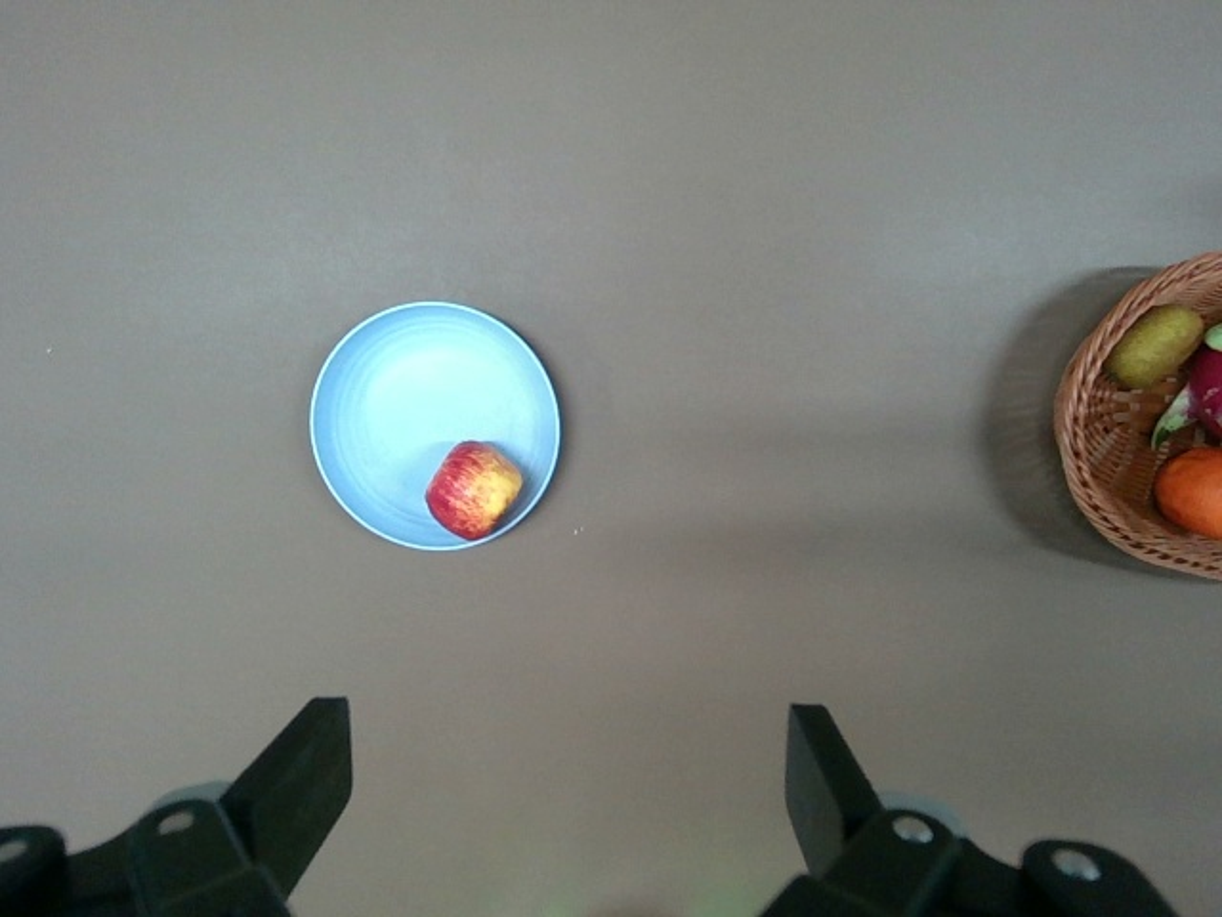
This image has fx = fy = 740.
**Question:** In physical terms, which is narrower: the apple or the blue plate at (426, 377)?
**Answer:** The apple

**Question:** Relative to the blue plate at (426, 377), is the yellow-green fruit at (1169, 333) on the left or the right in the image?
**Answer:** Right

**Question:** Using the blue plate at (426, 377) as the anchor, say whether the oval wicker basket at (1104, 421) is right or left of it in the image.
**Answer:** Right

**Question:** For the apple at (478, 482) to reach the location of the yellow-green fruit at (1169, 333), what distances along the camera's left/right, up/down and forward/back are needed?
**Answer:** Right by 51.3 cm, up by 11.1 cm, back by 0.3 cm

